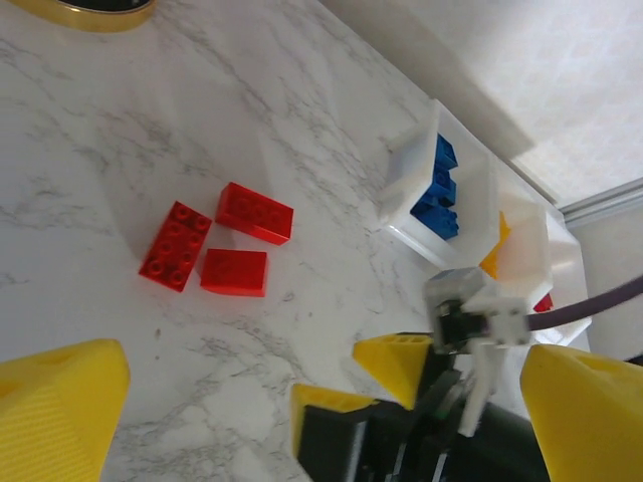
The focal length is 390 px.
- the long red lego at (171, 260) ↔ the blue lego at (445, 155) distance (millimetres): 340
- the long red lego at (171, 260) real width (millimetres): 31
- distance from camera to the blue lego at (445, 155) (millimetres): 470
